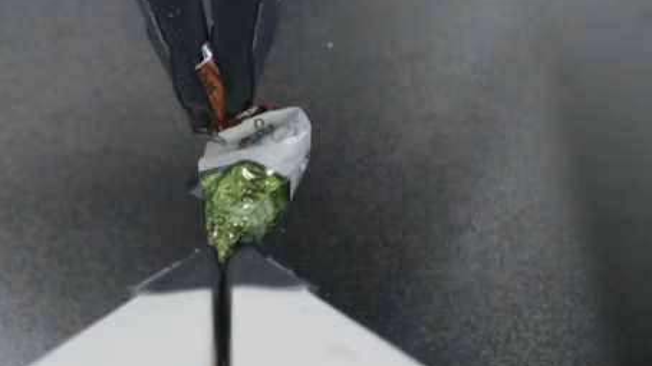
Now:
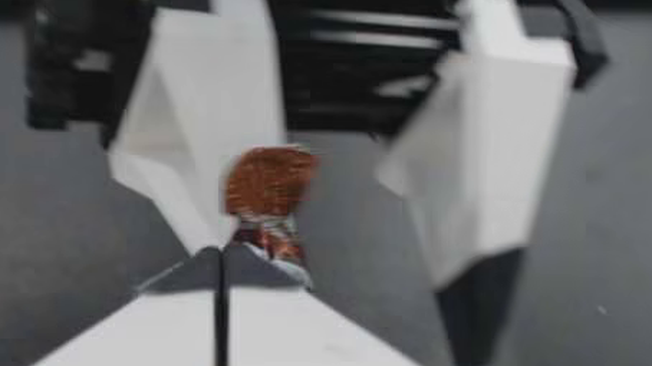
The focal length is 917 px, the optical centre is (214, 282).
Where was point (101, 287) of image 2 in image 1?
[146, 131]
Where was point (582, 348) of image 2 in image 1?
[638, 149]
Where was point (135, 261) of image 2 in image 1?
[177, 100]
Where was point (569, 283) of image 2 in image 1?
[625, 80]
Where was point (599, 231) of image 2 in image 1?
out of view
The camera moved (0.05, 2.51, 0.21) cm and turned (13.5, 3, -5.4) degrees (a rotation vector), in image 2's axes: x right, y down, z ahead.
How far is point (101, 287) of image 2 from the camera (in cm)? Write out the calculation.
In image 1: (146, 131)
Lens distortion: small
Without the rotation = (146, 131) rotated by (-13.5, -3, 5.4) degrees = (103, 340)
Disparity in y = 340 − 287 = 53 px
Pixels from centre = 340 − 282 = 58 px
Depth = (focal length × move down − pixels from centre × move ahead) ÷ disparity = (917 × 2.51 − 58 × 0.21) ÷ 53 = (2301.67 − 12.18) ÷ 53 = 2289.49 ÷ 53 = 43.2 cm
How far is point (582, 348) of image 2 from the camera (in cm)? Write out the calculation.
In image 1: (638, 149)
Lens distortion: small
Without the rotation = (638, 149) rotated by (-13.5, -3, 5.4) degrees = (581, 404)
Disparity in y = 404 − 348 = 56 px
Pixels from centre = 404 − 282 = 122 px
Depth = (focal length × move down − pixels from centre × move ahead) ÷ disparity = (917 × 2.51 − 122 × 0.21) ÷ 56 = (2301.67 − 25.62) ÷ 56 = 2276.05 ÷ 56 = 40.6 cm
